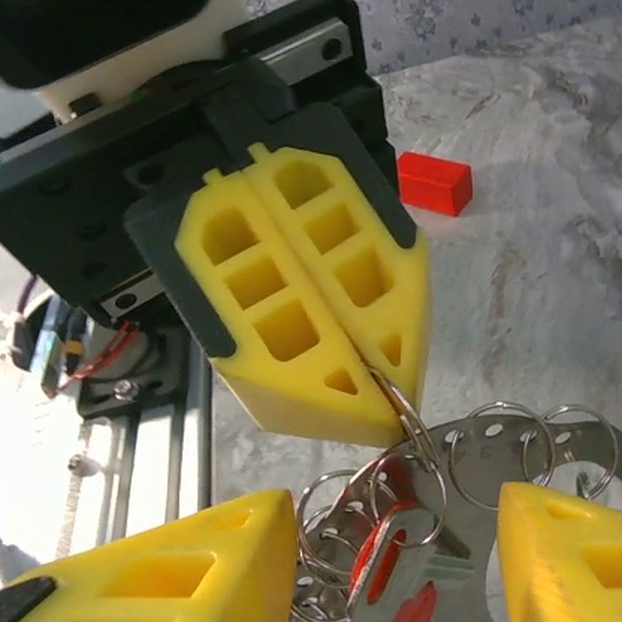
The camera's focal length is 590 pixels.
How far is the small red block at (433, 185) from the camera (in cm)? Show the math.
Physical span: about 3.8 cm
Edges: (428, 209), (439, 159)
Span in pixels = sqrt((439 - 428)^2 + (209 - 159)^2) = 51 px
Distance = focal length * physical span / span in pixels = 590 * 3.8 / 51 = 44.0 cm
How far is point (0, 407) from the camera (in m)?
0.391
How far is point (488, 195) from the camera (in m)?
0.458
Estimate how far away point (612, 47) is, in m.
0.589
